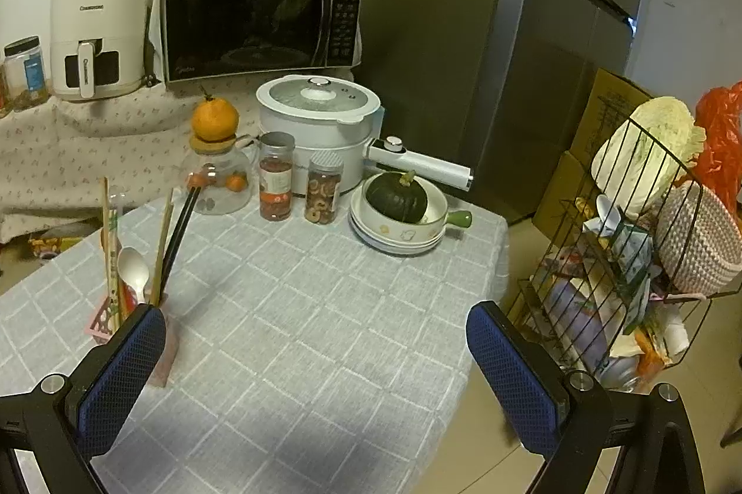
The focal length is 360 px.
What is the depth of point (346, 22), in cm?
77.0
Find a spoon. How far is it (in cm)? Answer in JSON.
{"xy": [133, 267], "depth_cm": 35.4}
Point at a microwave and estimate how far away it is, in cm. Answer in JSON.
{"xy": [231, 15], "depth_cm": 65.7}
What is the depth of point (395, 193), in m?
0.558
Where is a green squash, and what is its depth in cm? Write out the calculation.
Position in the image: (395, 193)
Edges: (365, 197), (427, 197)
Span in pixels = 427 - 365 = 62 px
True span ≈ 10.0 cm
Depth = focal length * true span / span in pixels = 360 * 10.0 / 62 = 58.1 cm
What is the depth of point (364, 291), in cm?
52.2
